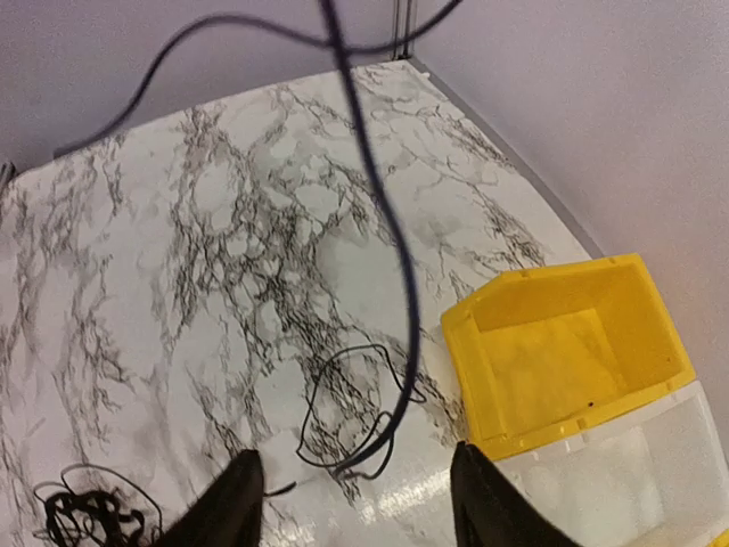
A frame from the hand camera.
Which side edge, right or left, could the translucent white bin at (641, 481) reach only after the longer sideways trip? left
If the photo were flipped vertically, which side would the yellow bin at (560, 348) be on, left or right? right
